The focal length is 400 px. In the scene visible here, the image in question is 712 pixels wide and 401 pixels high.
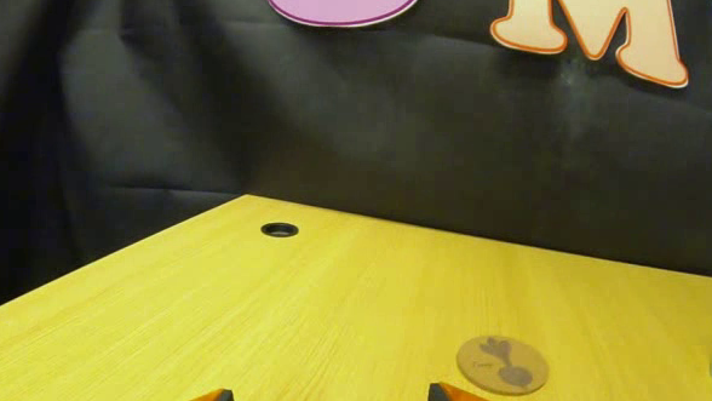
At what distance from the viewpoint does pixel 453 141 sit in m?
0.56

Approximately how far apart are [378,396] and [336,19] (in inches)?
21.98

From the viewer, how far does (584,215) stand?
546mm

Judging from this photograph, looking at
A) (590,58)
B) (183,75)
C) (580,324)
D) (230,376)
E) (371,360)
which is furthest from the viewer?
(183,75)

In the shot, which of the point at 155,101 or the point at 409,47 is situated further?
the point at 155,101

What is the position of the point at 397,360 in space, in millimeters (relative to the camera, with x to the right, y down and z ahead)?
(34, 141, 280)

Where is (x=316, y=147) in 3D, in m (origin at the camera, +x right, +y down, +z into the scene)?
(-0.062, -0.098, 0.615)

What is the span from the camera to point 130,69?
60.1cm

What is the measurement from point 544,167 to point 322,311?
41.4 cm

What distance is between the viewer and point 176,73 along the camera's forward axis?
0.60m

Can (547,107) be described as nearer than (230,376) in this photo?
No

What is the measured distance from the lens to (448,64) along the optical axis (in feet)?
1.74

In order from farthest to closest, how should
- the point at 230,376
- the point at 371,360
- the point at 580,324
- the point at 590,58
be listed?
the point at 590,58
the point at 580,324
the point at 371,360
the point at 230,376

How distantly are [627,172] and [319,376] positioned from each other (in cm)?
55.9

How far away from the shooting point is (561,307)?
14.92 inches

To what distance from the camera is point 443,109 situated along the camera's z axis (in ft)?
1.81

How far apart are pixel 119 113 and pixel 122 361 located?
0.58m

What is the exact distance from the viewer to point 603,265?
1.728 feet

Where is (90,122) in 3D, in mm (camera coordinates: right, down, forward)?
(-521, -188, 629)

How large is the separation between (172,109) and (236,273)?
40.2 centimetres

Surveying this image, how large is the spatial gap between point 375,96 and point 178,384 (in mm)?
499

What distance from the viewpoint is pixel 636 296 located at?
0.42 meters

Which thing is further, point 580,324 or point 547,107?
point 547,107
